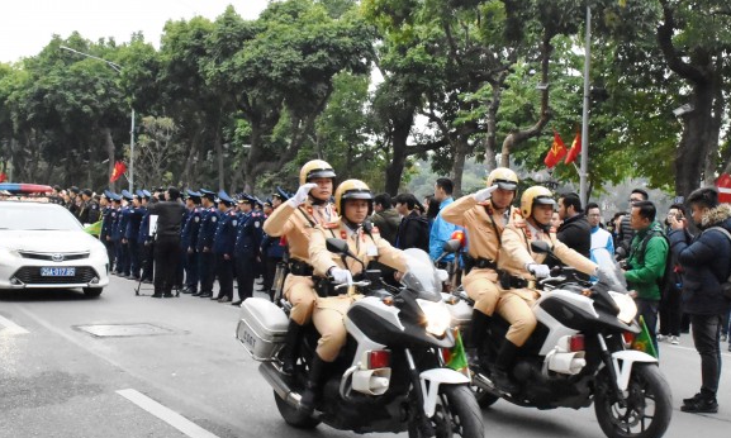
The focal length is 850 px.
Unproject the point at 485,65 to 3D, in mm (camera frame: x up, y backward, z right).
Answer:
(5671, -31359, 4436)

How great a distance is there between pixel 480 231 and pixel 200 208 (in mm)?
9222

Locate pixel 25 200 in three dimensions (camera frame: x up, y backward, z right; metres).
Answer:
(0.32, -14.87, -5.91)

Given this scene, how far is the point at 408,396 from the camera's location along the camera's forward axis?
503cm

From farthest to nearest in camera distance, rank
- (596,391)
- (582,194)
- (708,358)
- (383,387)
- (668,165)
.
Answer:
(668,165)
(582,194)
(708,358)
(596,391)
(383,387)

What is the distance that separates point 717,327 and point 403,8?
19.2 meters

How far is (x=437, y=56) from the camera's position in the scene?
31706mm

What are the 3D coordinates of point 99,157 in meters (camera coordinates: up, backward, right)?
(3.97, -55.22, -17.19)

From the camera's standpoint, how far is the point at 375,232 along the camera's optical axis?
603 centimetres

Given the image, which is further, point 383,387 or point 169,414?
point 169,414

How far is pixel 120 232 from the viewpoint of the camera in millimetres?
18630

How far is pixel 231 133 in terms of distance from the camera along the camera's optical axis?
48442 mm

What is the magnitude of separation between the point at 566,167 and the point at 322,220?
28.2 metres

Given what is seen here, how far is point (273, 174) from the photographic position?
44967mm

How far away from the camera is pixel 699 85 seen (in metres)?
21.5

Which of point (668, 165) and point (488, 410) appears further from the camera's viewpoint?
point (668, 165)

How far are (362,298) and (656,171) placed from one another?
89.5ft

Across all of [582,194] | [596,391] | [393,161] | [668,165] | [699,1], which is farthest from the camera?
[393,161]

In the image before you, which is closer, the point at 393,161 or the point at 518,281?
the point at 518,281

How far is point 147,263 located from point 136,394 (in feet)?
32.8

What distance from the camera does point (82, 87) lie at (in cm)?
4694

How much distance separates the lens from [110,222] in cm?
1946

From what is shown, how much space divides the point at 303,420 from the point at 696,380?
181 inches
